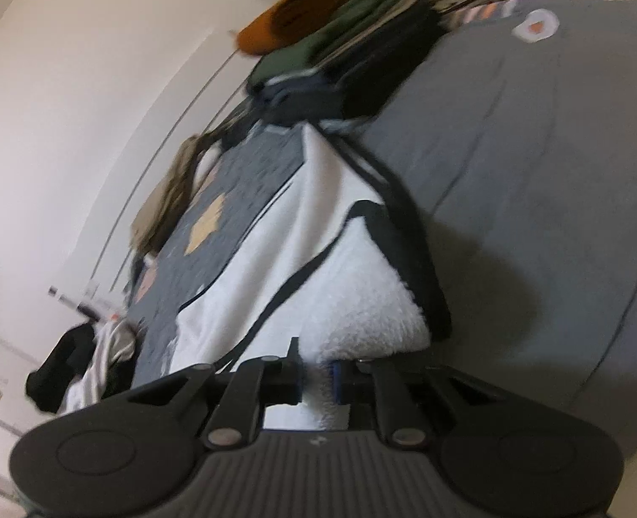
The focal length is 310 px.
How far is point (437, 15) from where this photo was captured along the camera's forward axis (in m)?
0.385

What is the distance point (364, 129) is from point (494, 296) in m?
0.328

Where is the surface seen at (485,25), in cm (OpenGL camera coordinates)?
(24.4, 34.4, -31.7)

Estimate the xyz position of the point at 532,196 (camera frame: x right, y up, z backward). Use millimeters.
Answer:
(146, 44, -176)

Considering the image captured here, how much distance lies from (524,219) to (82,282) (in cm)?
231.2

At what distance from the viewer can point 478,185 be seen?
218mm

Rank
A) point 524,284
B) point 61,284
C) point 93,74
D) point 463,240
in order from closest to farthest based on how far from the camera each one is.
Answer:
point 524,284, point 463,240, point 93,74, point 61,284

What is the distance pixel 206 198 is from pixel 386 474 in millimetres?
1195

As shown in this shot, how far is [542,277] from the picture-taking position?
149mm

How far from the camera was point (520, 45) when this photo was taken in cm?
24.5

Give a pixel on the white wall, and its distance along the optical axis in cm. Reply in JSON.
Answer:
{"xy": [89, 114], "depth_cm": 134.5}

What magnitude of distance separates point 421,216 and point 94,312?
2358mm

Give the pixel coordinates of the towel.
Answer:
[363,291]

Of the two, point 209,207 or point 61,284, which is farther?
point 61,284

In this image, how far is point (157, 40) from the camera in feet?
4.366

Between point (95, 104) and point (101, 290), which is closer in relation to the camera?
point (95, 104)

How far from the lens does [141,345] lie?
2.779 feet

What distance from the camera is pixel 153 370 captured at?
24.97 inches

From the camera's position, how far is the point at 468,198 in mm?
220
